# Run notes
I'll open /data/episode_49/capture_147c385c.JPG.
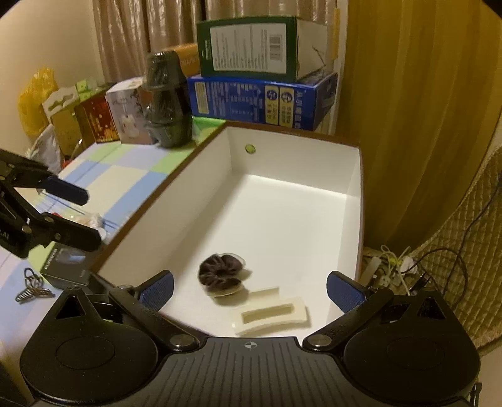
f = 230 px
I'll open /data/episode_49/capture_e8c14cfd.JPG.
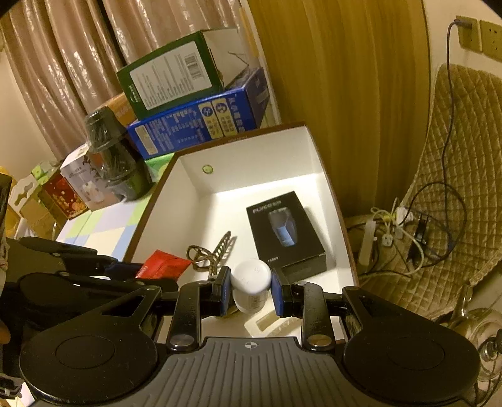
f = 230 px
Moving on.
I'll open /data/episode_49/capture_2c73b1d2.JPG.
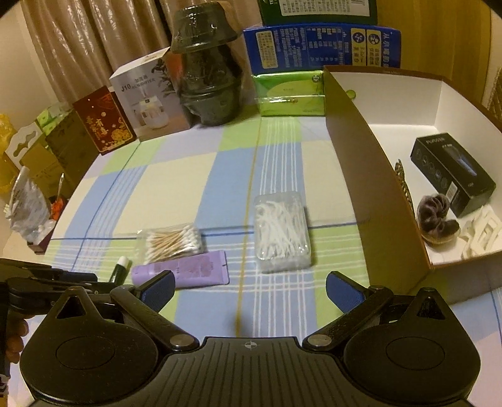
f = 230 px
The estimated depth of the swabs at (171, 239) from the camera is 28.1 cm.
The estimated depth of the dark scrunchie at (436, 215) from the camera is 20.0 cm.
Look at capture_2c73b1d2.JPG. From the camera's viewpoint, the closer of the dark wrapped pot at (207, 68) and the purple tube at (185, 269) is the purple tube.
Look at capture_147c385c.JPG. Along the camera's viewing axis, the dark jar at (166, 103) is 50.0 cm out.
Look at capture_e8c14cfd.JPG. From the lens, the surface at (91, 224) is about 58.5 cm away.
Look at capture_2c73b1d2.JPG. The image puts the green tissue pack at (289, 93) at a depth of 40.1 cm.
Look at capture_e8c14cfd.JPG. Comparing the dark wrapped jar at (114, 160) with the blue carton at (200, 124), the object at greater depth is the dark wrapped jar.
